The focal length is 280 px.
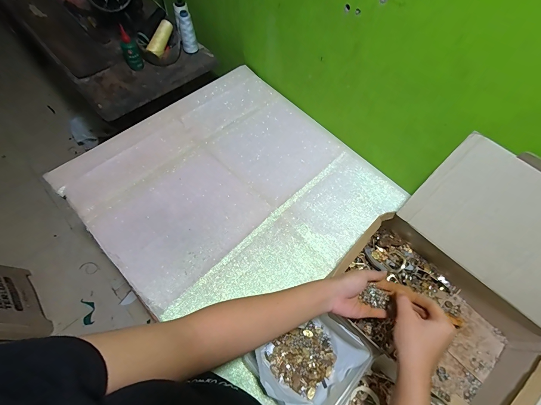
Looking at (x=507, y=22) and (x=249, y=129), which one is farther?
(x=249, y=129)

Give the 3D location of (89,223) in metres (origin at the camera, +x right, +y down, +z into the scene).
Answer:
(-0.401, 0.047, 0.610)

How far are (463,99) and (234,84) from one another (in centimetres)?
58.8

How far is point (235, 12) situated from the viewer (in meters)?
0.798

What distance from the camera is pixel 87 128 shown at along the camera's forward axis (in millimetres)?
1629

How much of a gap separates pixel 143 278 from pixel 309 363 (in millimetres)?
357

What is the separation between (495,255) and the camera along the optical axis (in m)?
0.476

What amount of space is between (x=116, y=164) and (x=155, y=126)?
14.6cm

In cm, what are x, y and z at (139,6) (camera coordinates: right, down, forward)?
(-41.4, -62.3, 87.3)

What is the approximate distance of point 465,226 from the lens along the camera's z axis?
492 millimetres

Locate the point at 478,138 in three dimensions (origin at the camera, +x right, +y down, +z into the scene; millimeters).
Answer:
(354, -110, 470)

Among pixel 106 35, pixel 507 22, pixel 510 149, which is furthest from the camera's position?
pixel 106 35

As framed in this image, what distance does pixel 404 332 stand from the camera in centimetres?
35.4

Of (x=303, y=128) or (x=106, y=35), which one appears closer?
(x=303, y=128)

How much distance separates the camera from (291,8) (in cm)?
62.6

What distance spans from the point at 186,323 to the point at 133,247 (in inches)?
12.90

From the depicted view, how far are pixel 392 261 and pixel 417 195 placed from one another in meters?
0.144

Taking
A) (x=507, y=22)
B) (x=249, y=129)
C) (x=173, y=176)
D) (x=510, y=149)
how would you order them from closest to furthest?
(x=507, y=22)
(x=510, y=149)
(x=173, y=176)
(x=249, y=129)

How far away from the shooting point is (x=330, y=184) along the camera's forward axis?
683 mm

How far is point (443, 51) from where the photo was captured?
44.4 cm

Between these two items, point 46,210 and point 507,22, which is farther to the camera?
point 46,210

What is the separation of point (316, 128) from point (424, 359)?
0.584m

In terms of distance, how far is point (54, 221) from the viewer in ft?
4.878
